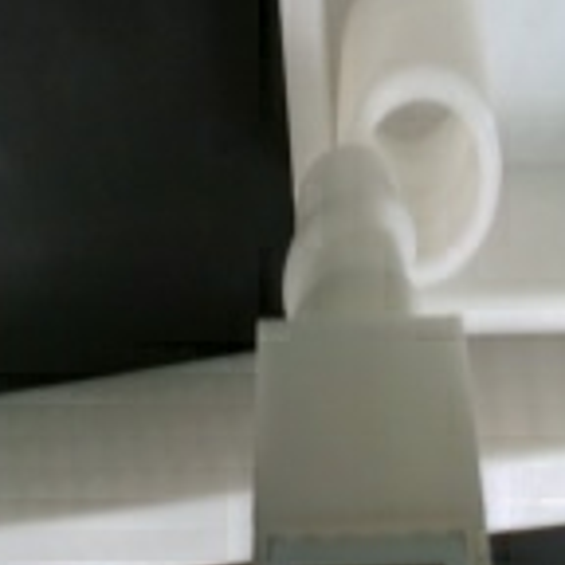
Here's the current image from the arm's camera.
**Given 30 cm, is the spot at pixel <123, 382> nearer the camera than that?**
yep

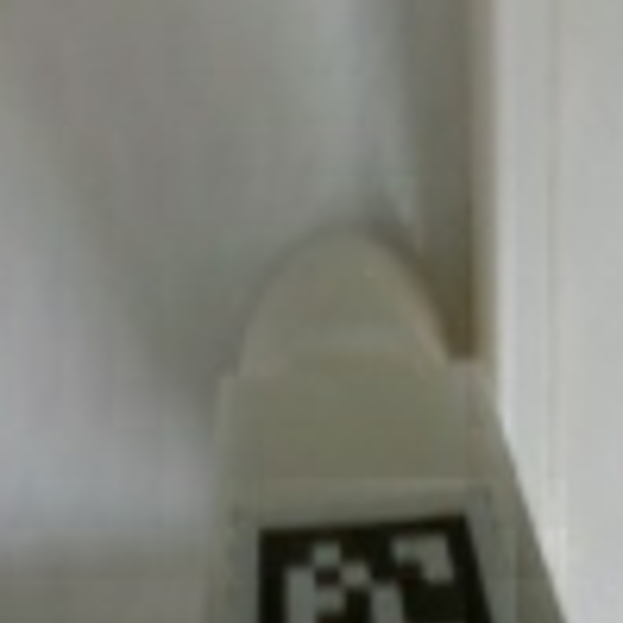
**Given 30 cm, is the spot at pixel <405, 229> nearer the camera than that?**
yep

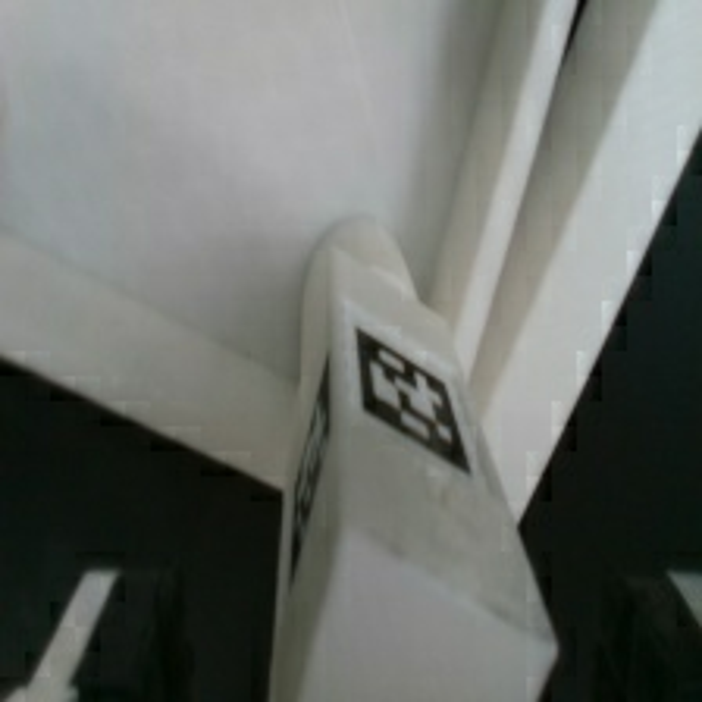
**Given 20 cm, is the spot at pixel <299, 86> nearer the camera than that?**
yep

